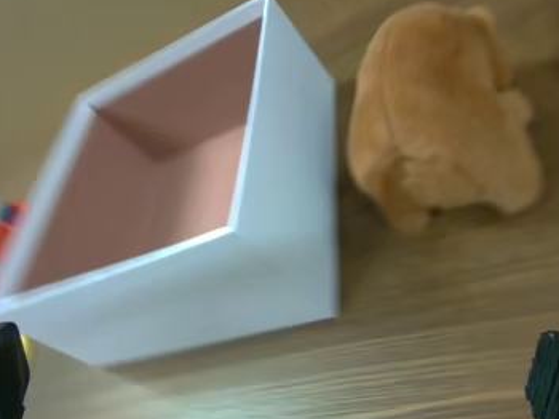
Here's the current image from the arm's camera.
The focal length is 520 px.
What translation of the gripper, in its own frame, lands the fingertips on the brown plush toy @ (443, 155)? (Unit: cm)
Move the gripper 6.6 centimetres right, 2.0 centimetres down and 13.3 centimetres forward.
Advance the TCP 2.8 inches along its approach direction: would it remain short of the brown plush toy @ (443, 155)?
yes
